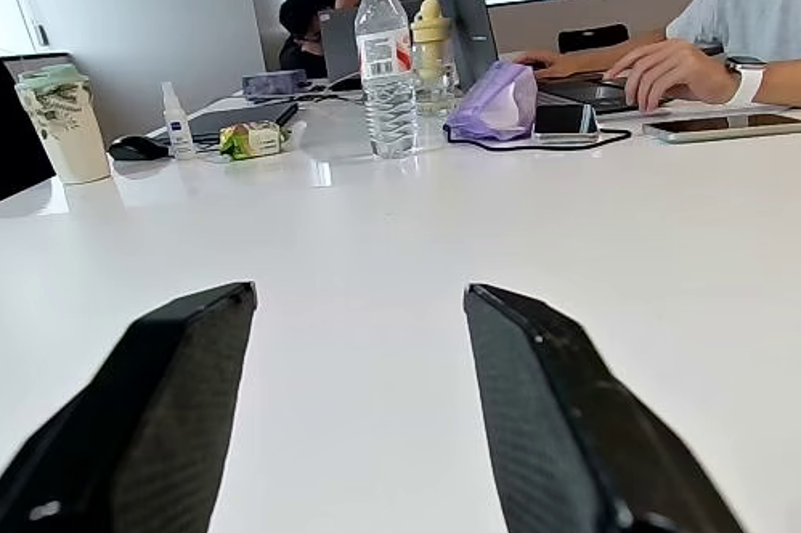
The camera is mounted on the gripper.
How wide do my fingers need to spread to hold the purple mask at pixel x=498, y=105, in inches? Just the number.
4.2

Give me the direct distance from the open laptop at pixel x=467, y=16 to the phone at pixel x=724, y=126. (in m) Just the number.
0.416

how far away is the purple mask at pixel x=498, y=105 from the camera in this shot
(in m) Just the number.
0.656

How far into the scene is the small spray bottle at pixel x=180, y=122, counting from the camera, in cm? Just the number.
76.4

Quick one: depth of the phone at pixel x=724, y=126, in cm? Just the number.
59.0

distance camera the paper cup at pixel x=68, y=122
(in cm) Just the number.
66.0

